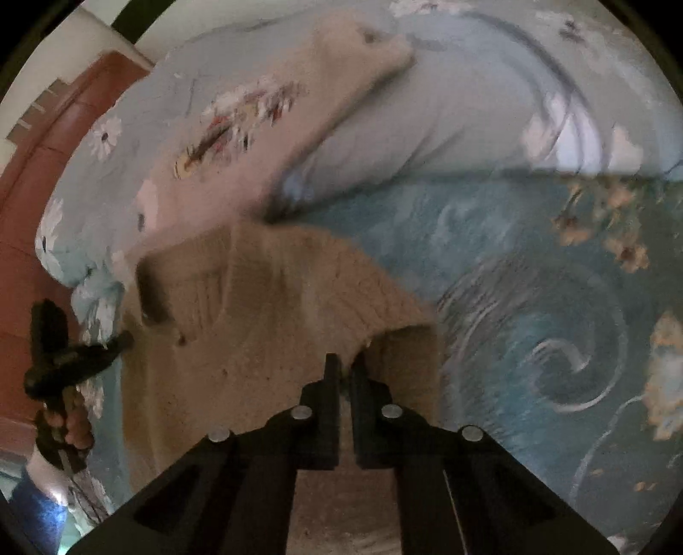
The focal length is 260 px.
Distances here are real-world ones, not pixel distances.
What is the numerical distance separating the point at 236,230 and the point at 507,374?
211 mm

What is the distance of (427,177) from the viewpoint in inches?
6.57

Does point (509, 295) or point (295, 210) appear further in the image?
point (295, 210)

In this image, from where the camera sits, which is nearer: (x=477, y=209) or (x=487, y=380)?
(x=487, y=380)

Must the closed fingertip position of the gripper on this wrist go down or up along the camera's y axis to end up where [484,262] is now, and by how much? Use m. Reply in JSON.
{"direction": "up", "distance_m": 0.056}

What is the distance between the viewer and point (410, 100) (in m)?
0.159

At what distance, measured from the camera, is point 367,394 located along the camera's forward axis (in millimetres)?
91

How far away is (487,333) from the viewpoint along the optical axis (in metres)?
0.133

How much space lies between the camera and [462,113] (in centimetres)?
14.4

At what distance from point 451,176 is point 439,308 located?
9.4 centimetres

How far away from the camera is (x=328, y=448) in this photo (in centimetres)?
6.7

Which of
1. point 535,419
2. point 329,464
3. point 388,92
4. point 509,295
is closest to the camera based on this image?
point 329,464

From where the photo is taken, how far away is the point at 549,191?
0.437 ft

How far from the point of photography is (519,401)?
0.366 feet

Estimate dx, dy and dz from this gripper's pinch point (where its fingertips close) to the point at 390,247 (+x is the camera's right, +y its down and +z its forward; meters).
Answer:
(0.034, -0.068, 0.048)

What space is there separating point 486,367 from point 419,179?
0.453ft

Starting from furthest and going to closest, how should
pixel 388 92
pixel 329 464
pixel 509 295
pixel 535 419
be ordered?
pixel 388 92 → pixel 509 295 → pixel 535 419 → pixel 329 464

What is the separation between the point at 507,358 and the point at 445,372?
0.038 meters

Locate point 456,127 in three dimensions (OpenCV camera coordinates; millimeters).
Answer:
(84, -119, 146)

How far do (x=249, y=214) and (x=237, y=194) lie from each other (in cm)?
2.5

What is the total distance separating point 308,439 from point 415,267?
12.7 cm

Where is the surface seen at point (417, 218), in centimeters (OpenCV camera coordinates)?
(5.4, -5.3, 17.5)

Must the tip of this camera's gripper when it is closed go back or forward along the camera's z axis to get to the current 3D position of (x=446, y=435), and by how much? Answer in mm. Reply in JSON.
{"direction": "back", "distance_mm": 62}

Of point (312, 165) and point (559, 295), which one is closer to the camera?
point (559, 295)

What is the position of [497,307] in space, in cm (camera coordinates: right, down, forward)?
(9.3, 0.8, 13.4)

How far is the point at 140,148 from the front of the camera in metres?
0.482

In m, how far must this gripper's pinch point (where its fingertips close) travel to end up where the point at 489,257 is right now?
0.111
